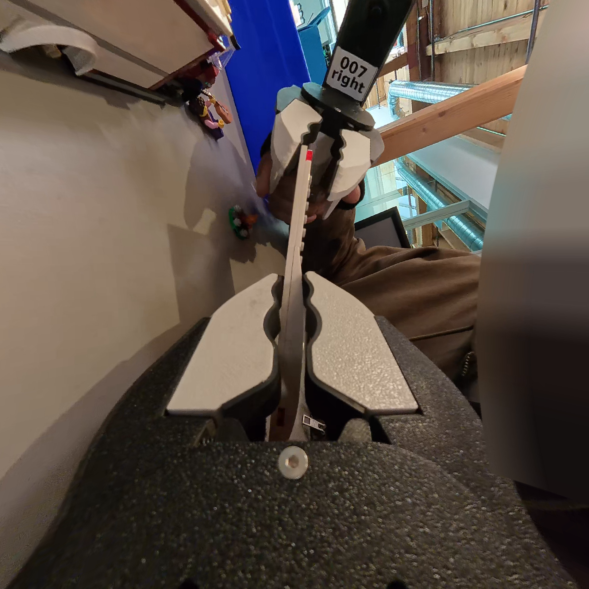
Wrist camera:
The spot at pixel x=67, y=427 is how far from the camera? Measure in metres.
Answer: 0.079 m
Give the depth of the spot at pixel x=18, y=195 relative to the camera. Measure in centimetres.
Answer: 8.2 cm
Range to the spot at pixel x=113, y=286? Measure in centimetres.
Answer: 10.5 cm
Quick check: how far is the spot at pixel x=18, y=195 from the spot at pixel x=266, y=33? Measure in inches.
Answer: 14.5 in
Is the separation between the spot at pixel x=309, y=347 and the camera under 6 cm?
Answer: nope
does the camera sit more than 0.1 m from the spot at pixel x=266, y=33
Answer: yep
